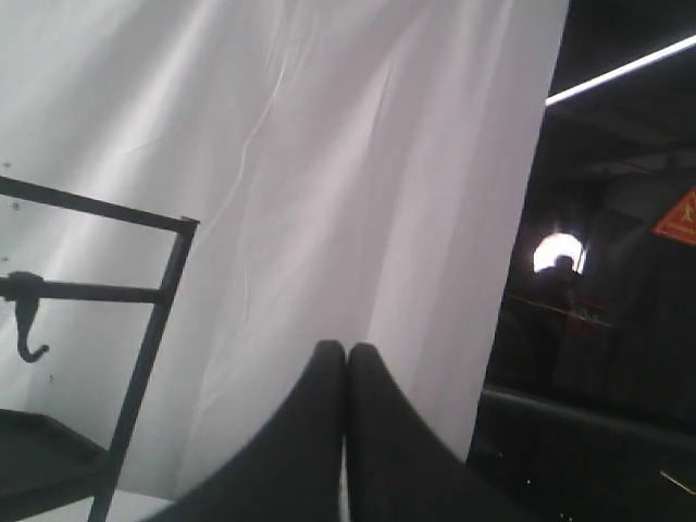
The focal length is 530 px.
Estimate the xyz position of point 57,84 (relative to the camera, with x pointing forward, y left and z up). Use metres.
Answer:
(0.719, 0.385, 0.206)

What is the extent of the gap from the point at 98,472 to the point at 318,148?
0.479 m

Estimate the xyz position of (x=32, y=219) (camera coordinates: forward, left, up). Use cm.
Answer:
(71.1, 41.3, 2.6)

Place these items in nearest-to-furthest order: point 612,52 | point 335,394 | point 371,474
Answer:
1. point 371,474
2. point 335,394
3. point 612,52

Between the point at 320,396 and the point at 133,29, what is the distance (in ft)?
2.516

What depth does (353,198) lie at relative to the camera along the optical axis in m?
0.751

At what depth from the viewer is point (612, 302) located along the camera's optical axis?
1.319 m

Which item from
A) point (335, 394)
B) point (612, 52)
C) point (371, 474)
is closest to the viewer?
point (371, 474)

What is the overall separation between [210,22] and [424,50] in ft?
0.972

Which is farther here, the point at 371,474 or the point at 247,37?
the point at 247,37

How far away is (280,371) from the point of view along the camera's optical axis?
76.0 centimetres

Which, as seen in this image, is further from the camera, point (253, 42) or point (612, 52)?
point (612, 52)

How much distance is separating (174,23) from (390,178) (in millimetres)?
366

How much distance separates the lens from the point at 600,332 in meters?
1.325

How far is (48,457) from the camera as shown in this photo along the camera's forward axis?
1.399ft

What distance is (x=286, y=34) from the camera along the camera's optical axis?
760 mm

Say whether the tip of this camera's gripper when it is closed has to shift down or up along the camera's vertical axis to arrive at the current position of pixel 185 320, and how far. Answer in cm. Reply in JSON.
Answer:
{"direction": "down", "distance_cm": 8.2}

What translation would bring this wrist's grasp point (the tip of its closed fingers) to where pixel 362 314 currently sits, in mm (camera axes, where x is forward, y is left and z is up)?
(629, -23, -74)

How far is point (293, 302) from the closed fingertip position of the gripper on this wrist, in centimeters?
64.1

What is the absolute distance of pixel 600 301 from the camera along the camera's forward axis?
1.319m

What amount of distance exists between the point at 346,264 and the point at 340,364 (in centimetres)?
64.7

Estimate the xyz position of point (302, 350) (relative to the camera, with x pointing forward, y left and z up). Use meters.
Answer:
(0.756, 0.062, -0.158)

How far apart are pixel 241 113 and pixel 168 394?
0.406 metres

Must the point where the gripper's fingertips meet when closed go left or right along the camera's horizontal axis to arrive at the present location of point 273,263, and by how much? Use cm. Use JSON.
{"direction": "left", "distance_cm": 10.3}

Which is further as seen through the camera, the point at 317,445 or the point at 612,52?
the point at 612,52

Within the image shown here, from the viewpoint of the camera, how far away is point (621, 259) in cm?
132.8

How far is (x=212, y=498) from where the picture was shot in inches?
2.43
